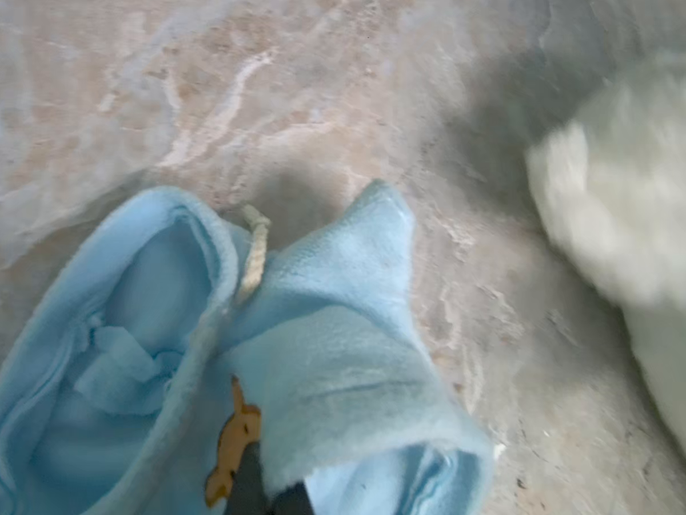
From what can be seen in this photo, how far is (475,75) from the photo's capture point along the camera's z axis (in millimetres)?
274

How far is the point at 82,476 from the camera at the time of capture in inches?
4.84

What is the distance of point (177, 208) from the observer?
0.475ft

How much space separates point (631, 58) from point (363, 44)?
0.798 feet

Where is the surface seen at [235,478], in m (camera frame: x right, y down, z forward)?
(-0.021, 0.039, 0.072)

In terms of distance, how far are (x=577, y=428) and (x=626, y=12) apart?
12.96 inches

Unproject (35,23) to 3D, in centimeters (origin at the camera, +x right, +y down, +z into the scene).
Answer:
(-14.6, -10.5, 15.4)

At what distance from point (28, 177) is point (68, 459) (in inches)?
4.20

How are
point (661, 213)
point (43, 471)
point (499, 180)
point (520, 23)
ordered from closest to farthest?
point (43, 471), point (661, 213), point (499, 180), point (520, 23)

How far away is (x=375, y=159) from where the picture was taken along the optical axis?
0.724 ft

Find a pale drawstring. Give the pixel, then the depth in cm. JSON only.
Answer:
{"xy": [256, 250], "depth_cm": 14.0}

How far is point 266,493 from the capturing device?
7.1 centimetres

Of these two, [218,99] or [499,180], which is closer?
[218,99]

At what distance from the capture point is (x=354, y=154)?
8.47 inches

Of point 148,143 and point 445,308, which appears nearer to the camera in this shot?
point 148,143

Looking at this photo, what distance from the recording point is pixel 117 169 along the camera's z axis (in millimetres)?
156

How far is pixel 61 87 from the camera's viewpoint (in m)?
0.15

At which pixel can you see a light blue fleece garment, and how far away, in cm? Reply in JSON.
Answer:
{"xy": [137, 363], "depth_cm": 13.5}

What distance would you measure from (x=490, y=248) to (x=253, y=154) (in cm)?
14.3
